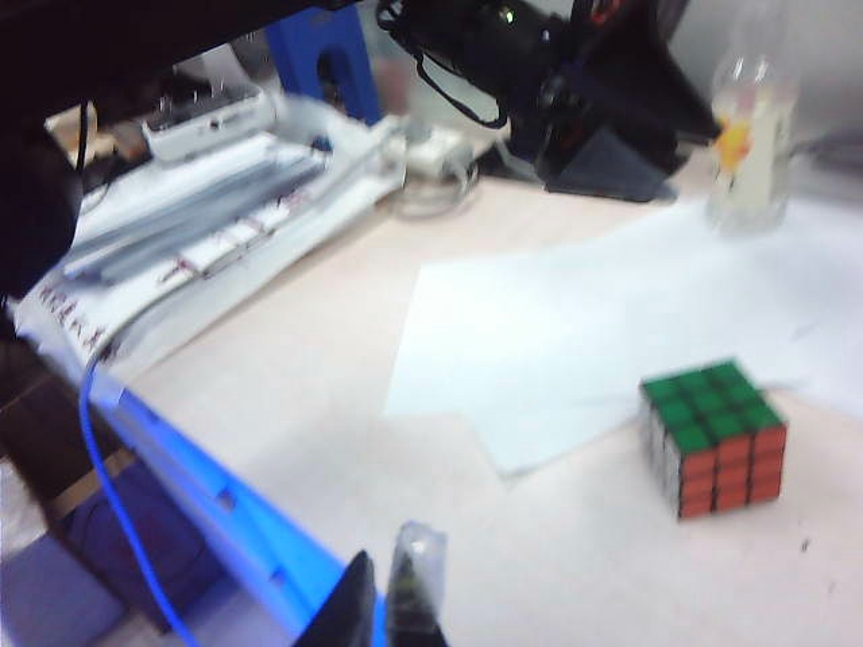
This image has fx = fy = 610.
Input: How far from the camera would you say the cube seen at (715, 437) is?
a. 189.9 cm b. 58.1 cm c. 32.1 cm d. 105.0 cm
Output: c
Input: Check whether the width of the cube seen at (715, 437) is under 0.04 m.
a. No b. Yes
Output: a
